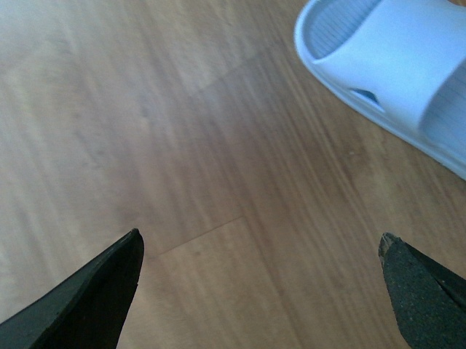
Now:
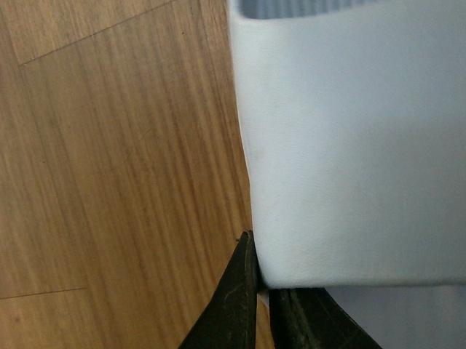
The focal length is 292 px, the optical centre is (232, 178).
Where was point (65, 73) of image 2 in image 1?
[216, 94]
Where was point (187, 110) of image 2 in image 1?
[289, 94]
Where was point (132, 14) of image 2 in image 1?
[251, 56]
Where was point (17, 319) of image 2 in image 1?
[198, 253]
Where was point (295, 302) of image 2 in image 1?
on the gripper
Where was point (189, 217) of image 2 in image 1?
[301, 150]
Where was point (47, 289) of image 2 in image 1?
[217, 225]
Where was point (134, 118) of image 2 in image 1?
[259, 107]
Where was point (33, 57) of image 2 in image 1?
[197, 91]
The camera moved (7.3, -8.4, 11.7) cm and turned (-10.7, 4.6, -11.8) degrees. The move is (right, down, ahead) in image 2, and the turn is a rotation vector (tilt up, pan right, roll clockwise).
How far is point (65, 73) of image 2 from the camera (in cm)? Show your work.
Same point in image 1: (216, 94)
Lens distortion: small
With the camera's turn undone = (216, 94) rotated by (10.7, -4.6, 11.8) degrees = (215, 26)
Disparity in x = 215 − 65 = 150 px
Pixels from centre = 215 − 232 = -17 px
Depth = (focal length × move right − pixels from centre × move ahead) / disparity = (292 × 7.3 − (-17) × 11.7) / 150 = (2131.6 − (-198.9)) / 150 = 2330.5 / 150 = 15.5 cm
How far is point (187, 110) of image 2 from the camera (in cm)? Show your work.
Same point in image 1: (289, 94)
Lens distortion: small
With the camera's turn undone = (289, 94) rotated by (10.7, -4.6, 11.8) degrees = (291, 45)
Disparity in x = 291 − 187 = 104 px
Pixels from centre = 291 − 232 = 59 px
Depth = (focal length × move right − pixels from centre × move ahead) / disparity = (292 × 7.3 − 59 × 11.7) / 104 = (2131.6 − 690.3) / 104 = 1441.3 / 104 = 13.9 cm
